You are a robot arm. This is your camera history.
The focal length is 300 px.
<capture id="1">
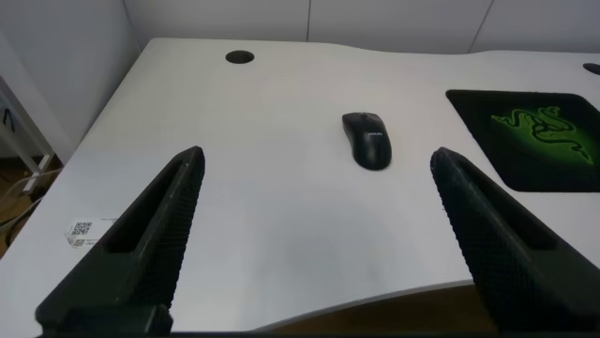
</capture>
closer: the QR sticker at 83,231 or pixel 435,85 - the QR sticker at 83,231
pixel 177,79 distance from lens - 55.3 cm
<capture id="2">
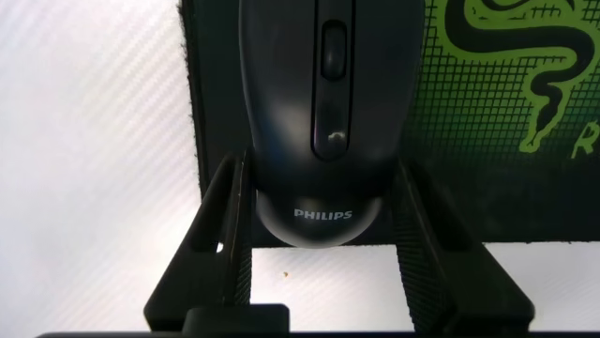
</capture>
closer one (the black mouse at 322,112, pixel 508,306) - pixel 508,306
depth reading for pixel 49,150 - 13.8 cm
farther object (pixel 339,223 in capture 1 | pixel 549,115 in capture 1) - pixel 549,115 in capture 1
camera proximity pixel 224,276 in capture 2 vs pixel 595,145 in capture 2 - pixel 224,276 in capture 2
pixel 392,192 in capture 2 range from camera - 11.1 cm
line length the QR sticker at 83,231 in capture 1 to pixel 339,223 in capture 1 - 28.1 cm
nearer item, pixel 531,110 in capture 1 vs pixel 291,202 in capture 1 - pixel 291,202 in capture 1
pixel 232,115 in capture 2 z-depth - 13.5 cm
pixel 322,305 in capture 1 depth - 28.6 cm
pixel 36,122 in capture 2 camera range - 13.3 cm
